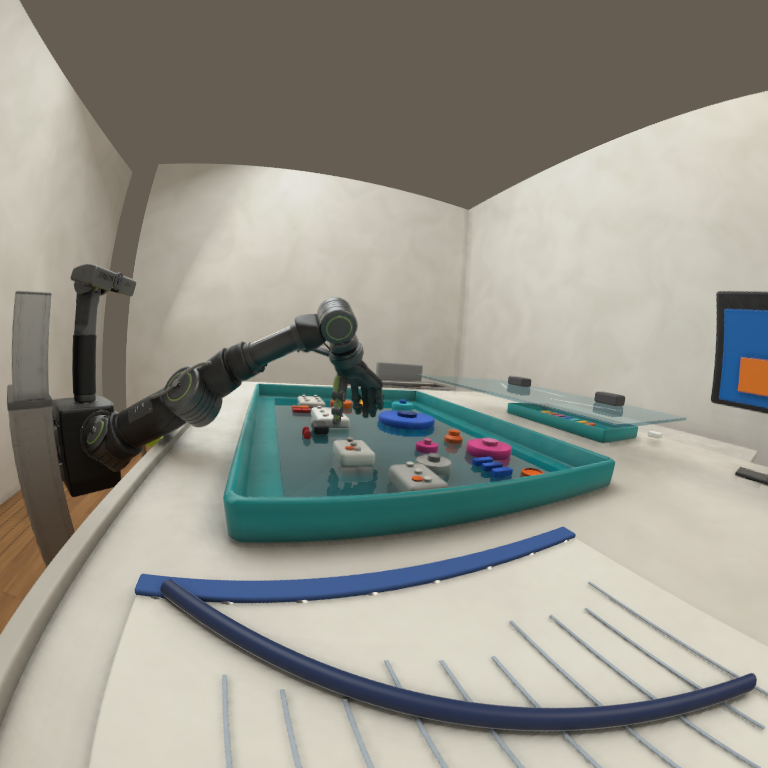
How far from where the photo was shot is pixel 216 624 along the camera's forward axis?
6.33 inches

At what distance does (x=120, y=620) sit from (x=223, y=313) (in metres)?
2.796

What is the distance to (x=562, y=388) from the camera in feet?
6.803

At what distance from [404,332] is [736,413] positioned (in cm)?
274.5

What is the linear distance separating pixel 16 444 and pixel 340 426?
0.747m

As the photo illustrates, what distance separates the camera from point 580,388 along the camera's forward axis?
6.301 ft

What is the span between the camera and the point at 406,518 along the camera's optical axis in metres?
0.362

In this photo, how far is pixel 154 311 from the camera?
2.337 meters

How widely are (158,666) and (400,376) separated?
236.1 centimetres

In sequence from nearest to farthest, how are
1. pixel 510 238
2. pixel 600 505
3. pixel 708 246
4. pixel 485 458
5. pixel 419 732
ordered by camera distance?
pixel 419 732 → pixel 600 505 → pixel 485 458 → pixel 708 246 → pixel 510 238

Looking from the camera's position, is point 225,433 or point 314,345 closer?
point 314,345

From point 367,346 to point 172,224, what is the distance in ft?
7.121

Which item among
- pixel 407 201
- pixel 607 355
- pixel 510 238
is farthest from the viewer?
pixel 407 201

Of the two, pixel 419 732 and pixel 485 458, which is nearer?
pixel 419 732

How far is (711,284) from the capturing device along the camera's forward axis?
102.1 cm

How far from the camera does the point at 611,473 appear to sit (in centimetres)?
51.1

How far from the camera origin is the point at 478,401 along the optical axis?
161.8 cm

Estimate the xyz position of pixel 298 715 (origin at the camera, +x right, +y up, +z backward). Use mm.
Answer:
(-48, -185, -113)

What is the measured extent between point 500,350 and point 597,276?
1131 millimetres

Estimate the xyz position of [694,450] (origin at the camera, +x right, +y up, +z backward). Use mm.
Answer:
(1079, -231, -768)

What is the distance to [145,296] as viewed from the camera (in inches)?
90.04

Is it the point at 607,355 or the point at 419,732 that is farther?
the point at 607,355

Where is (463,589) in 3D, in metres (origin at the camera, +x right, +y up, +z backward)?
(0.070, -0.181, -0.246)
